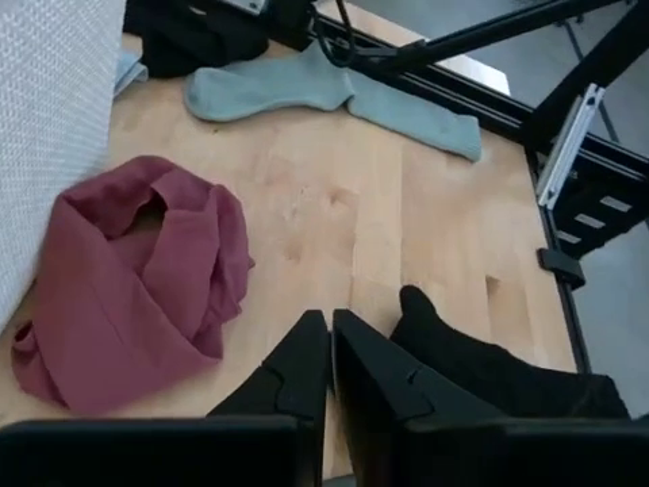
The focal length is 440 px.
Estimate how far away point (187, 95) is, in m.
0.43
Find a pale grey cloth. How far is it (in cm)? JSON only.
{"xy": [237, 89], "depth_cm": 44.7}
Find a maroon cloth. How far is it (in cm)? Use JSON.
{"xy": [141, 288], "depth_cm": 27.1}
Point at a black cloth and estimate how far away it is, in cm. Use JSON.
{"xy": [202, 38], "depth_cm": 46.1}
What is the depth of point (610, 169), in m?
0.60
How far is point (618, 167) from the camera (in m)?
0.61
